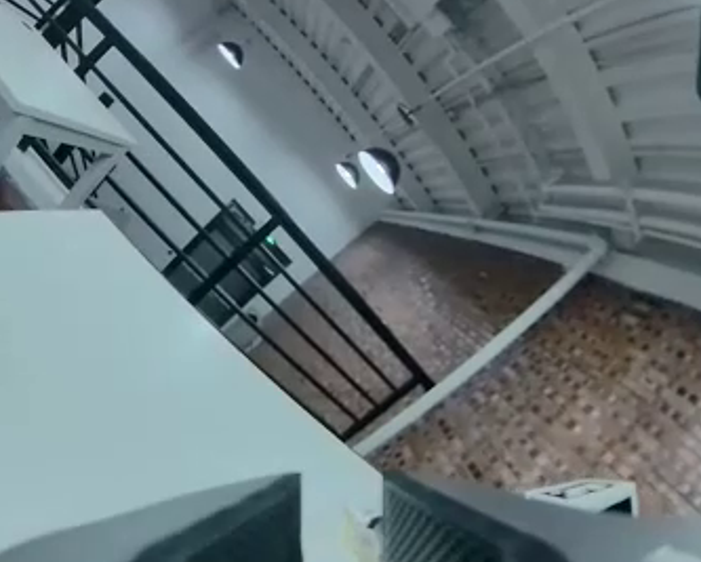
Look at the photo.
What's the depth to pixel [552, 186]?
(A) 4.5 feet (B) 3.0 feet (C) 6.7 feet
(C) 6.7 feet

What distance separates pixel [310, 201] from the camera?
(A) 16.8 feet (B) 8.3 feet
(A) 16.8 feet

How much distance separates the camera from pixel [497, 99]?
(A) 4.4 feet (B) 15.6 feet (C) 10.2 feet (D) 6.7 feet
(D) 6.7 feet

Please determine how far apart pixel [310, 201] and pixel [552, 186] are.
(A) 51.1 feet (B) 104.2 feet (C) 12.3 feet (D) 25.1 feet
(C) 12.3 feet

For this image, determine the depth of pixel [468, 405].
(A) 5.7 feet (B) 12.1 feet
(A) 5.7 feet

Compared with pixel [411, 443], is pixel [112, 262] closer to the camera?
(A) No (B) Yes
(B) Yes

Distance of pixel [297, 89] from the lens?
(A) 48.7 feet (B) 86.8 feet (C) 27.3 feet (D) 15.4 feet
(D) 15.4 feet

